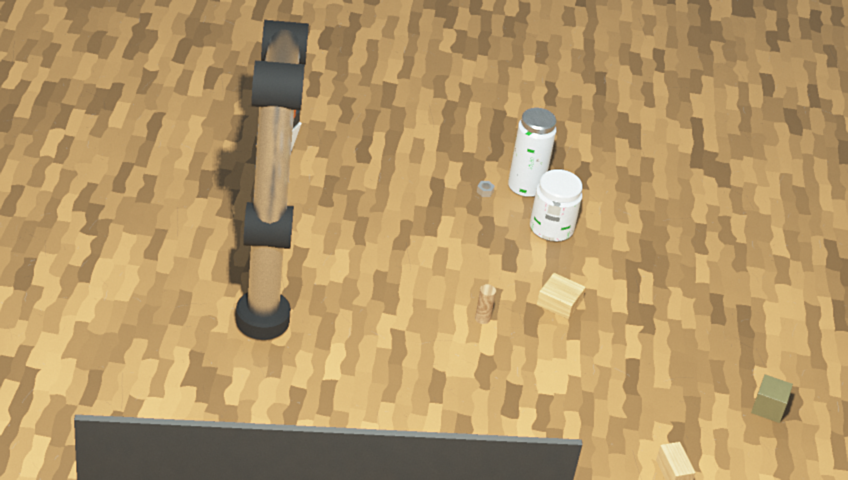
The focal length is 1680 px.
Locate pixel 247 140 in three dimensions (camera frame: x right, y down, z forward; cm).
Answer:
(-30.5, -17.2, 289.9)

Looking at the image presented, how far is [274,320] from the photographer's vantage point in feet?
8.314

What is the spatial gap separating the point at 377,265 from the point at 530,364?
12.16 inches

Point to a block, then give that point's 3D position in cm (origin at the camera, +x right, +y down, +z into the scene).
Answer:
[561,296], at (21.7, 8.9, 264.9)

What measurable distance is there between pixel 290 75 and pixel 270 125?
0.265ft

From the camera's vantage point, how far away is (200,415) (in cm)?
242.4

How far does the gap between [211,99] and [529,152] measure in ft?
1.930

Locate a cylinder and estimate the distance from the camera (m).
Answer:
[485, 304], 2.599 m

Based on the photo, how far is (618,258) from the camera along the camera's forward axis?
277.7 cm

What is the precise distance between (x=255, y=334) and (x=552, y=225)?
54.4cm

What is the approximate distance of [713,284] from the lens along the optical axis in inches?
108.48

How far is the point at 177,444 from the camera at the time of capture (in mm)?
1809

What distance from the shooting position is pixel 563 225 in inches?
108.79

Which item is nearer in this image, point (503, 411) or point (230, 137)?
point (503, 411)

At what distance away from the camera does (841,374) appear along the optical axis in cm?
263.2

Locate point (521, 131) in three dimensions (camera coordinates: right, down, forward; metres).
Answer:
(0.162, -0.180, 2.789)

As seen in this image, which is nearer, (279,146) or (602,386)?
(279,146)

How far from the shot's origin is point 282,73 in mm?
2289

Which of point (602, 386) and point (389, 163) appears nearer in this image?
point (602, 386)
